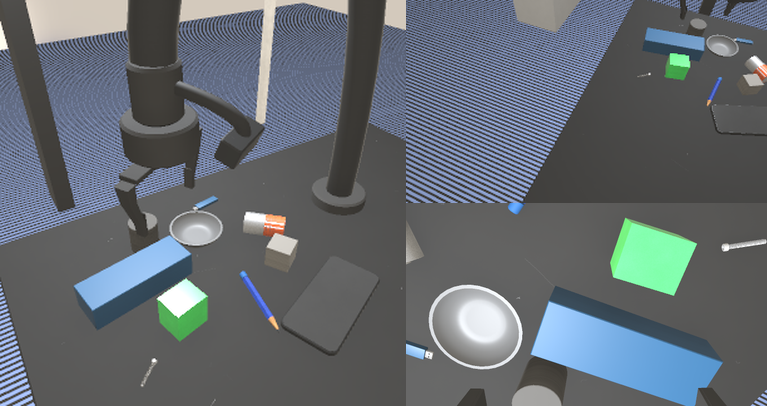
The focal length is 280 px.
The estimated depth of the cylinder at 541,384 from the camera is 9.0 inches.
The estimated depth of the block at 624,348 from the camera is 8.7 inches.
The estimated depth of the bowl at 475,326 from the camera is 10.1 inches.
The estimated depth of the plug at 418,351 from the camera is 10.5 inches.
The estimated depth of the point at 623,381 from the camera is 9.2 inches.
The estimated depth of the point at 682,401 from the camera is 9.4 inches.
